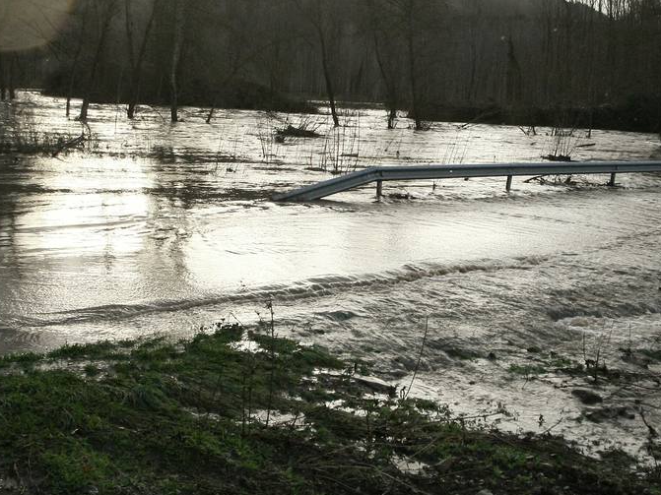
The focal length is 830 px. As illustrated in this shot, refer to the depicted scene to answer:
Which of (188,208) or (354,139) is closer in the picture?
(188,208)

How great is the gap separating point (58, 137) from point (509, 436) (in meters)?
21.1

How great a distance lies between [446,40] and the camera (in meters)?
72.7

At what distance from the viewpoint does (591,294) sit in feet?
29.1

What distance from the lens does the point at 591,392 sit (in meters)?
6.12

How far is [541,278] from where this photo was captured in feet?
30.8

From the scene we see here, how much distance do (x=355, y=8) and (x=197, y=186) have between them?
47214 millimetres

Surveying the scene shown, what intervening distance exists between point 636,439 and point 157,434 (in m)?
2.97

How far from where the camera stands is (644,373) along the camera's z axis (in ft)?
21.7

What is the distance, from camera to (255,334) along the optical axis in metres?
6.86

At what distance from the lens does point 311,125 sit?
4056cm

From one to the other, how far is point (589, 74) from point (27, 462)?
211 ft

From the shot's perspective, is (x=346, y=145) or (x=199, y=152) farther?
(x=346, y=145)

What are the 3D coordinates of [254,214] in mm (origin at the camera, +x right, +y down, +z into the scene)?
(-1139, -528, 13199)

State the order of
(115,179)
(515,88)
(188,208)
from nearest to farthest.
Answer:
(188,208)
(115,179)
(515,88)

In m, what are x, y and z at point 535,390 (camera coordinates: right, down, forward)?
(1.54, 1.08, 6.16)

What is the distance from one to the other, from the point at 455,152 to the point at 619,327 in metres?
21.2

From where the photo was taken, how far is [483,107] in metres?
58.7

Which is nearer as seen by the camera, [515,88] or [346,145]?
[346,145]

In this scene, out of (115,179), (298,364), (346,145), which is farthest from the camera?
(346,145)

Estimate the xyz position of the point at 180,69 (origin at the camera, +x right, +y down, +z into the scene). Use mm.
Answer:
(-8434, -10262, 49130)

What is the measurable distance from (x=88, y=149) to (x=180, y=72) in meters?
28.1

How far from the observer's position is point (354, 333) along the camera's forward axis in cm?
722
